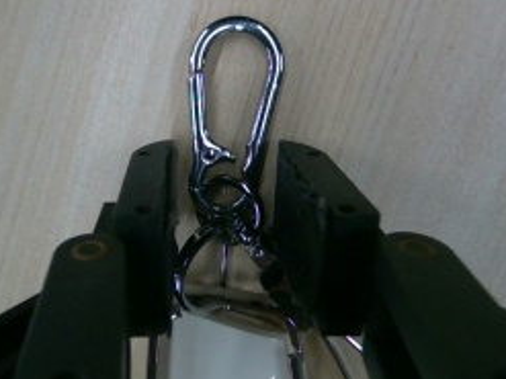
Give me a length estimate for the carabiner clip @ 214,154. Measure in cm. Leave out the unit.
4.4
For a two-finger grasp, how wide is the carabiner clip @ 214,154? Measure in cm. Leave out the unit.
1.8
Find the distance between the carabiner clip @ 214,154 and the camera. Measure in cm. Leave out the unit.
10.2
